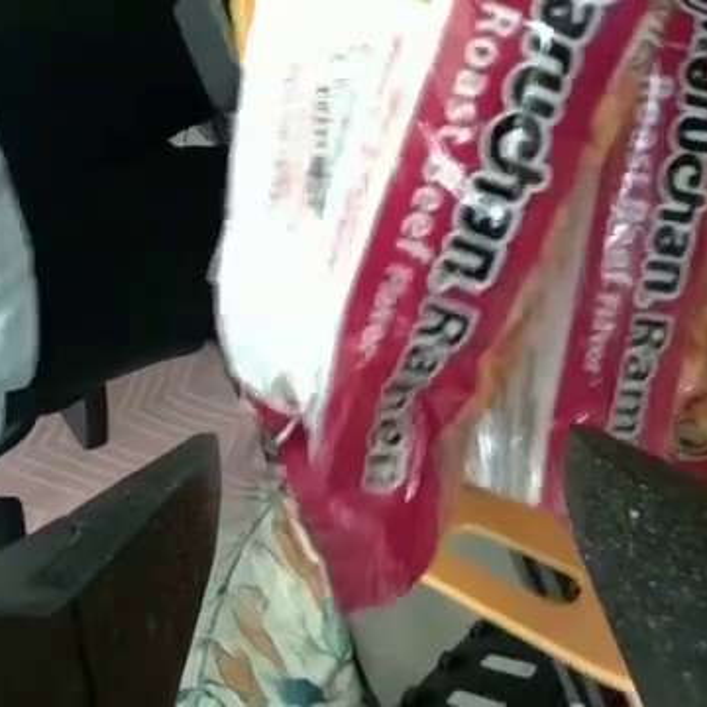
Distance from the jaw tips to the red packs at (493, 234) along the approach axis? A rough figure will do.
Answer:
That'd be 2 centimetres.
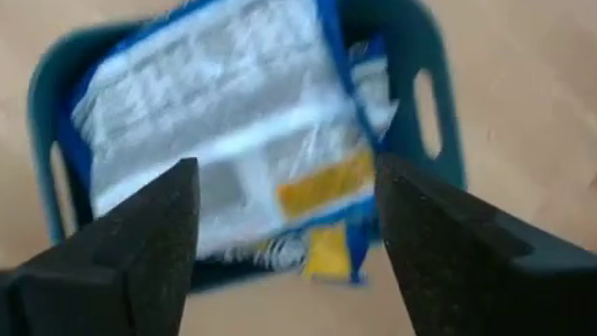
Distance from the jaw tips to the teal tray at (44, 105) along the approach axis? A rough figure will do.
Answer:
That'd be 9 centimetres.
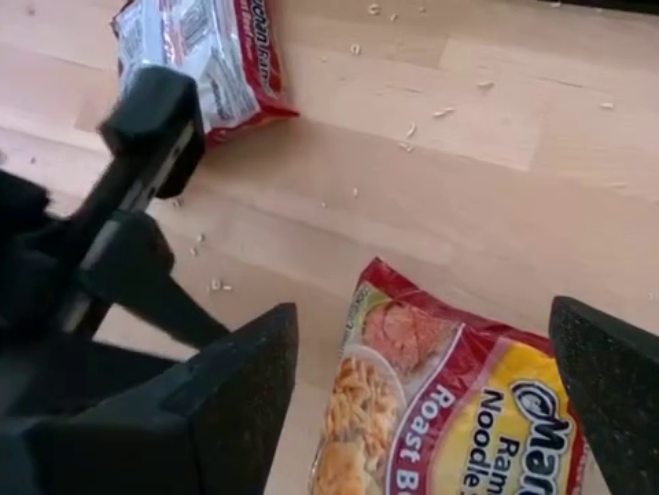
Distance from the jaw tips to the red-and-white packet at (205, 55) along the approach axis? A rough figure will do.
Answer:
That'd be 17 centimetres.
